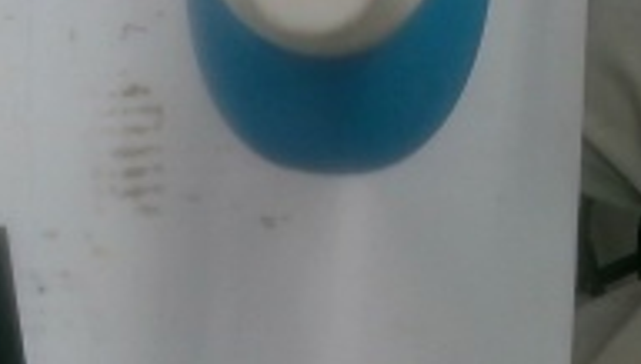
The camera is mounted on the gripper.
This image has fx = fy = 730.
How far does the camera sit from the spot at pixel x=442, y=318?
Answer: The spot at pixel x=442, y=318 sits about 38.9 cm away.
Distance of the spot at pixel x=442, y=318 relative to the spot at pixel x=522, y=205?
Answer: Roughly 7.3 cm in a straight line.
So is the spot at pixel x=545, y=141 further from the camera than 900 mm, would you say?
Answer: no
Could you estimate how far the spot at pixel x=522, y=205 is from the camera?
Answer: Its depth is about 38.7 cm.
